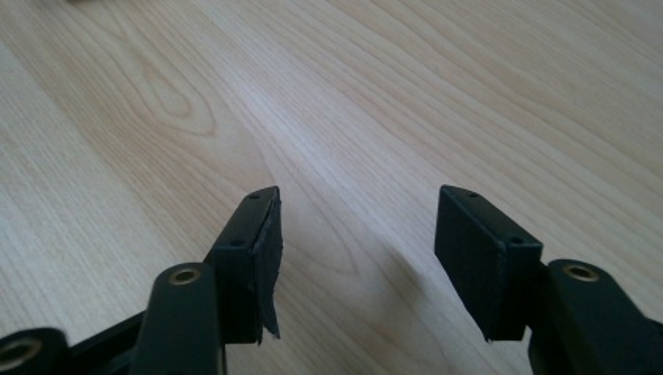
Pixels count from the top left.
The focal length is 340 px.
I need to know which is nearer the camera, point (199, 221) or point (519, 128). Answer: point (199, 221)
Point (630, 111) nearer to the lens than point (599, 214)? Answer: No
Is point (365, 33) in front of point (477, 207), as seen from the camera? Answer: No
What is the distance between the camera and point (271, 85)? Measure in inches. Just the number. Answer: 5.8
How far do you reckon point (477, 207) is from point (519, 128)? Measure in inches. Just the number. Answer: 3.6
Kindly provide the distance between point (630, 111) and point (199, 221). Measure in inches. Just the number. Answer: 7.9
